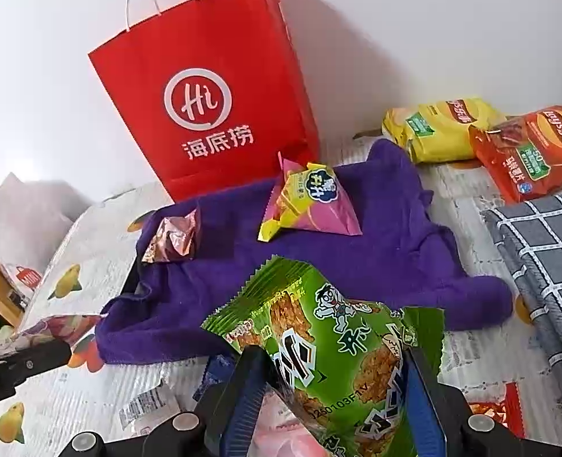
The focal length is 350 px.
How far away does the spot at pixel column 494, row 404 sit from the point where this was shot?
175mm
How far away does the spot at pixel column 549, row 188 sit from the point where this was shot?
303mm
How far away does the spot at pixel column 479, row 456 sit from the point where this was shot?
54mm
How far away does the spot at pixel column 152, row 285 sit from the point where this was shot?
381mm
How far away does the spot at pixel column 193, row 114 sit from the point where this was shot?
412mm
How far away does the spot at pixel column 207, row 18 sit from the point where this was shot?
328mm
